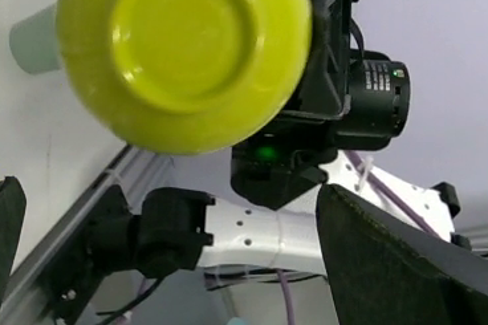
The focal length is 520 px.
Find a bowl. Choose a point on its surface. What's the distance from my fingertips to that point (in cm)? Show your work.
Where the fingertips would meet: pixel (166, 191), depth ≈ 14.9 cm
Bowl: pixel (184, 0), depth ≈ 16.9 cm
Forward = object depth - fingertip depth = 16.9 - 14.9 = 2.0 cm
Right of the fingertips ≈ 0.5 cm
Down from the fingertips ≈ -6.0 cm
Straight-line distance = √(forward² + right² + down²) = √(2.0² + 0.5² + (-6.0)²) = 6.3 cm
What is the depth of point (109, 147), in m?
0.715
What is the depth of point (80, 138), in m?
0.653
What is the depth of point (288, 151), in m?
0.404
